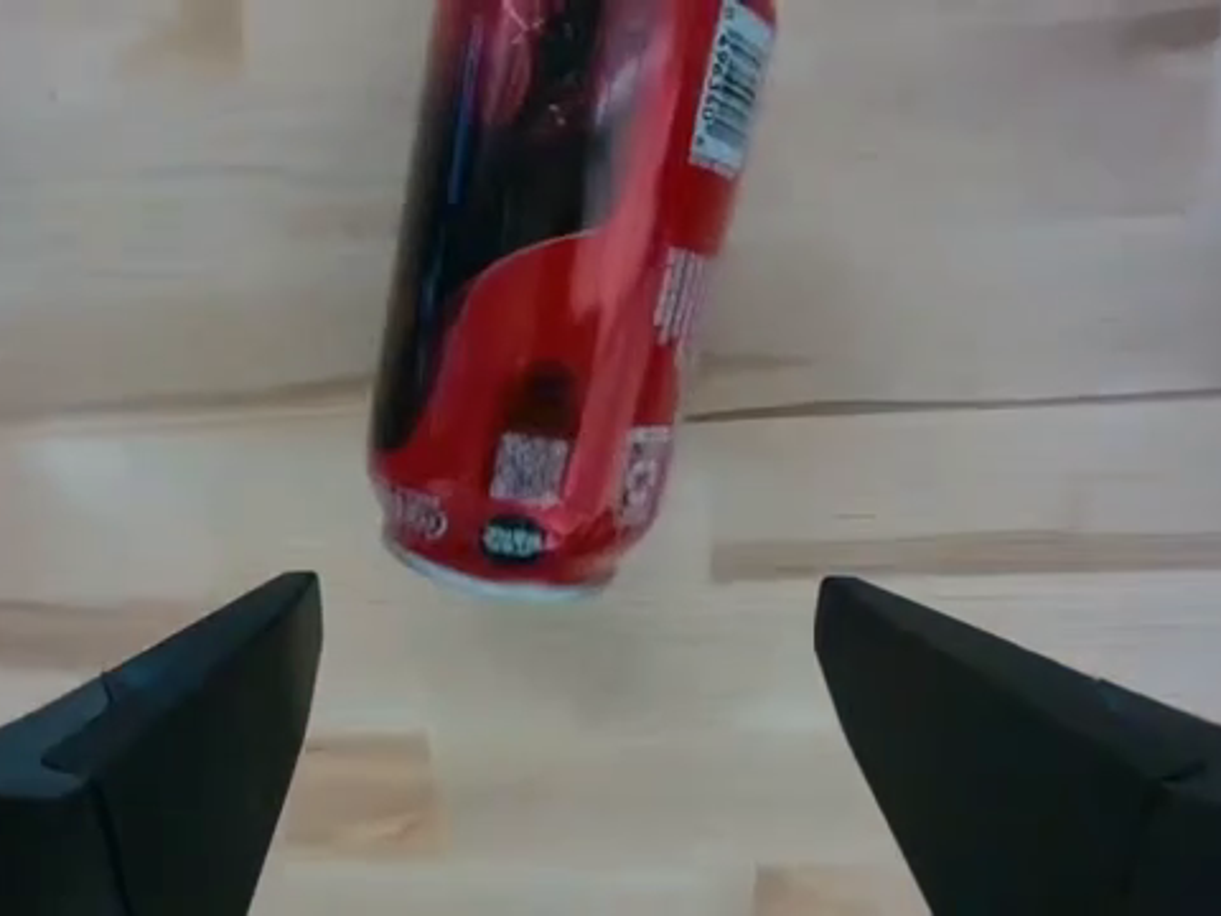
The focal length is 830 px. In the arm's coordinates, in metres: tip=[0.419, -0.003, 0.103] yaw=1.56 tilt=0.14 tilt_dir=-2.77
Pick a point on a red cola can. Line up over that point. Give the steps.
Red cola can: pixel (593, 92)
Going straight down, the gripper lands at: (564, 520)
Offset right in the picture ≈ 0.004 m
Offset up in the picture ≈ 0.073 m
Picture right, in the arm's axes = (cos(yaw), sin(yaw)) = (cos(1.56), sin(1.56)) = (0.011, 1.000)
Picture up, in the arm's axes = (-sin(yaw), cos(yaw)) = (-1.000, 0.011)
Move = offset right · picture right + offset up · picture up = 0.004 · (0.011, 1.000) + 0.073 · (-1.000, 0.011) = (-0.073, 0.005) m
Goal = tip + move = (0.419, -0.003) + (-0.073, 0.005) = (0.346, 0.002) m
Distance to move = √((-0.073)² + 0.005²) = 0.073 m
Already lined up (within 0.02 m)? 0.073 ≥ 0.02, so no
